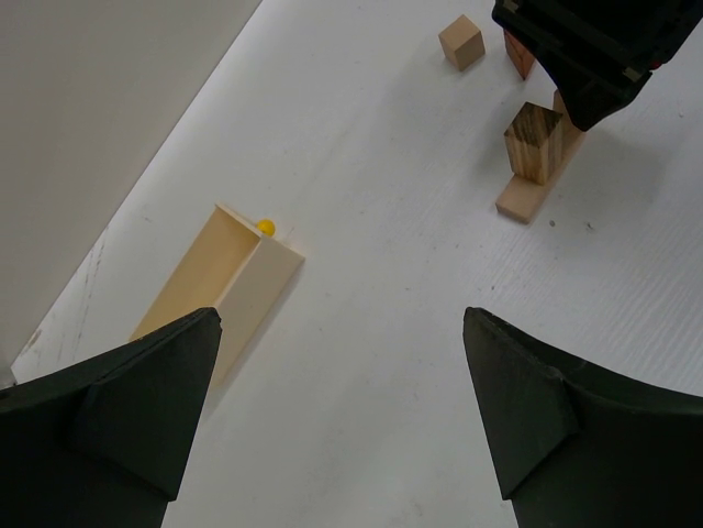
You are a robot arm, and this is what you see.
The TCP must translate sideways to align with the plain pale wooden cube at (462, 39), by 11cm right.
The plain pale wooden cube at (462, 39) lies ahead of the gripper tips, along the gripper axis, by 34cm.
